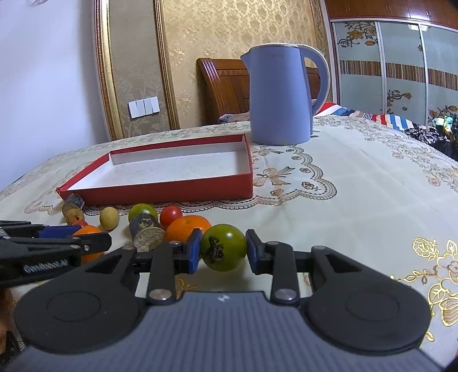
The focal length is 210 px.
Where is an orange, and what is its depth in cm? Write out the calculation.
Location: (180, 229)
Endpoints: (164, 238), (205, 218)
Size in the image = √((205 − 164)² + (238 − 218)²) = 46 px
Real size ≈ 4.1 cm
Distance = focal length × real size / size in the image = 210 × 4.1 / 46 = 18.7 cm
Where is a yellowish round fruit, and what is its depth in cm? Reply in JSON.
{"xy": [108, 215], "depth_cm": 23.3}
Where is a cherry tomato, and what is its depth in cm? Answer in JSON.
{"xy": [172, 212], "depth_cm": 22.6}
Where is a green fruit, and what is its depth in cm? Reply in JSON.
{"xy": [223, 244], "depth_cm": 12.0}
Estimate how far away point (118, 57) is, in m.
0.88
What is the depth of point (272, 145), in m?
0.47
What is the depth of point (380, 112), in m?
2.58
